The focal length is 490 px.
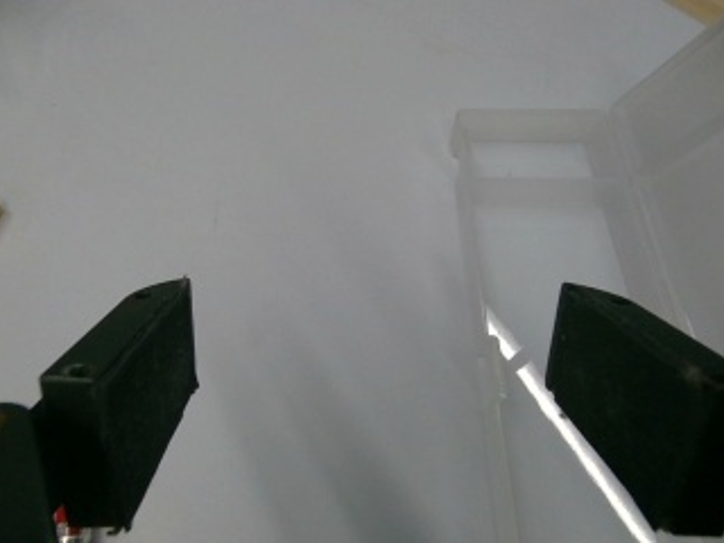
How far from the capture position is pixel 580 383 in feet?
0.30

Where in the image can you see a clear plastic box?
[569, 204]

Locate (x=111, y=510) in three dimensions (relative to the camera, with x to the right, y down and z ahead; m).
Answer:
(-0.035, 0.033, 0.065)

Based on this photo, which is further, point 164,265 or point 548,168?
point 548,168

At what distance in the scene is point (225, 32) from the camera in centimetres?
29.6

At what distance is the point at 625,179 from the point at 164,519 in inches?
9.80

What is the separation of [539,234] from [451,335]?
0.07 metres

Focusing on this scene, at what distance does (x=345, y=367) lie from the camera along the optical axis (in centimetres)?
19.6

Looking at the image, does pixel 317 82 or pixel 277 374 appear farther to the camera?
pixel 317 82

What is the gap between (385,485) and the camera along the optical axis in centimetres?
17.6

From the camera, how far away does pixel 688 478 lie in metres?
0.07

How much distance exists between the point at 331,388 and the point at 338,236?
0.07m

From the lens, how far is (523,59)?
0.29 metres

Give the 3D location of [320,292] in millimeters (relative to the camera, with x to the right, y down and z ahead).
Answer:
(-18, 9, 212)

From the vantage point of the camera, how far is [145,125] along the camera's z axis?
0.839 ft

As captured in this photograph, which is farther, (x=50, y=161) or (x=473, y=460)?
(x=50, y=161)

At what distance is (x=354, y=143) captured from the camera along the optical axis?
0.833ft

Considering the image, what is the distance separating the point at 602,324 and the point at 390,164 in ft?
0.58
